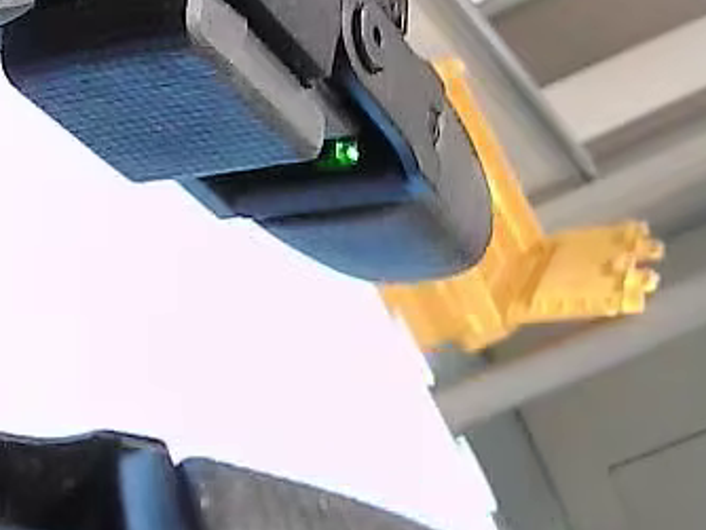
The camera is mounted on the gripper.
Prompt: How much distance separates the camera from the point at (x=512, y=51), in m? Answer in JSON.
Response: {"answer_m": 2.426}

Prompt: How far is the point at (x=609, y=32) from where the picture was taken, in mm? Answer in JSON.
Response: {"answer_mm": 2391}

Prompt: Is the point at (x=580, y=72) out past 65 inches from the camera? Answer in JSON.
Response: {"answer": true}

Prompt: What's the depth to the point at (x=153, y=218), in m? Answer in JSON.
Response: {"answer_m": 0.436}

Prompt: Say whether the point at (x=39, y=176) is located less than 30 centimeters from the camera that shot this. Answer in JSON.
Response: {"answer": false}

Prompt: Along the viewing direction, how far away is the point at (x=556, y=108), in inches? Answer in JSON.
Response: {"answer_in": 93.9}

